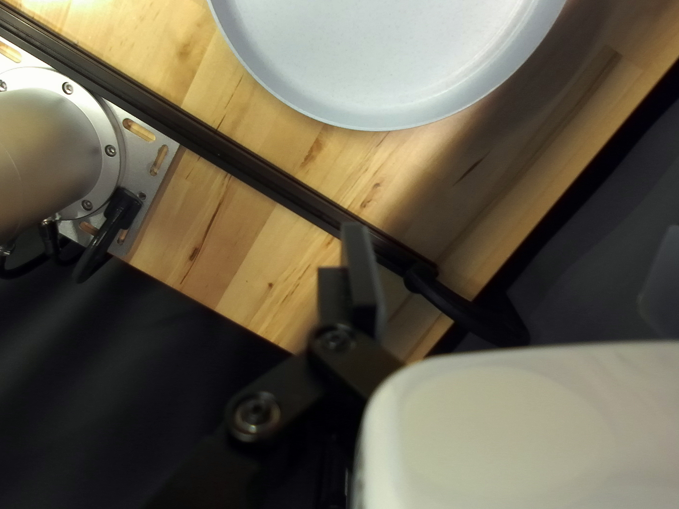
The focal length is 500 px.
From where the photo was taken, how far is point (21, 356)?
1.354 ft

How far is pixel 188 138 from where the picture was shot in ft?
1.25

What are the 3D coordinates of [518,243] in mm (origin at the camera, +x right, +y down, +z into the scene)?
(148, -9, 427)

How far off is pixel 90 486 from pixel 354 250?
0.35 meters

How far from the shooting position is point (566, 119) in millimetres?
386

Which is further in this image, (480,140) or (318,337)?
(480,140)

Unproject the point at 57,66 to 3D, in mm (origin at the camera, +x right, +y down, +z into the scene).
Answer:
(-218, -146, 372)

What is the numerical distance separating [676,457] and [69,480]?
0.41 metres

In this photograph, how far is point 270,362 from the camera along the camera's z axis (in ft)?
1.62

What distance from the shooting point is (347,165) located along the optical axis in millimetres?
406

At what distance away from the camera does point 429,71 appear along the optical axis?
0.37 meters

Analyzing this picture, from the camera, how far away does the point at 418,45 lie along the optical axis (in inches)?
14.42

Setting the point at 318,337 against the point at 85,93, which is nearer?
the point at 318,337

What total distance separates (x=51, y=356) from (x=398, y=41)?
38.5cm

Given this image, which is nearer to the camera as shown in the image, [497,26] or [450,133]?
[497,26]

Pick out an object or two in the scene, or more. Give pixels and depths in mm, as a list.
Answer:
- grey plate (393, 61): 371 mm

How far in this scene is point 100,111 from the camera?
38.5 centimetres

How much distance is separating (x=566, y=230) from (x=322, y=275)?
351 millimetres
